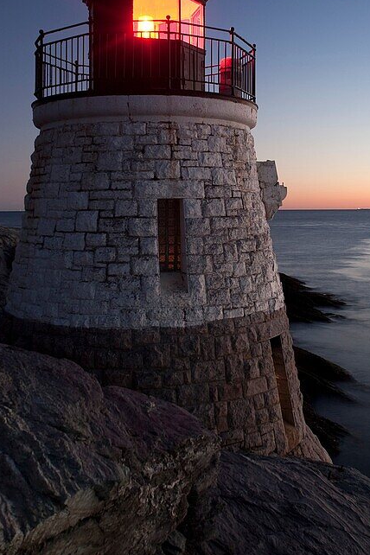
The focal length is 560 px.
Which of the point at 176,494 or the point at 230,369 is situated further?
the point at 230,369

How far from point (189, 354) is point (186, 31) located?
430cm

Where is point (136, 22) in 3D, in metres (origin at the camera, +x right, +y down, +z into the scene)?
(-0.61, -3.25, 7.25)

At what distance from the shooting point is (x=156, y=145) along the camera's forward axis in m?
6.94

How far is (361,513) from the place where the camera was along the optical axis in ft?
19.4

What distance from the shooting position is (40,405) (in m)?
3.69

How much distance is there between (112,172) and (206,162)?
117 cm

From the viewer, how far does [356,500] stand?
20.3 feet

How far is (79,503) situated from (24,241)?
5.27 m

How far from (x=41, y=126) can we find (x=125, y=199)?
1862 mm

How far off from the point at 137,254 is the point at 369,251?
74125 millimetres

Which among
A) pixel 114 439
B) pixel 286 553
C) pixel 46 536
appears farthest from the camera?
pixel 286 553

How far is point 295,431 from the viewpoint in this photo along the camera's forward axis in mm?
8067

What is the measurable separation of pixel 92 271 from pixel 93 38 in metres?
3.13

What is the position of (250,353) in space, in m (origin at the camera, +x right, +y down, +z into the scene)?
(0.85, 0.98, 7.19)

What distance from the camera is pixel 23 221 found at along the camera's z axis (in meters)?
7.95

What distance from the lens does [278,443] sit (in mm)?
7379

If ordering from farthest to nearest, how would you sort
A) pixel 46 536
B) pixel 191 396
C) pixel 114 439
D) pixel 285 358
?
pixel 285 358, pixel 191 396, pixel 114 439, pixel 46 536

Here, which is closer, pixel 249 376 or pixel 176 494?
pixel 176 494

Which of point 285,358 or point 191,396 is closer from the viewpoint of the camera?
point 191,396

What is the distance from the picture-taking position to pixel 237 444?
22.9 feet

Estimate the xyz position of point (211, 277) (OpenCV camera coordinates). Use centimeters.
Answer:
(34, 0, 703)

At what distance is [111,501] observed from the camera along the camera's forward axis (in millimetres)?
3288
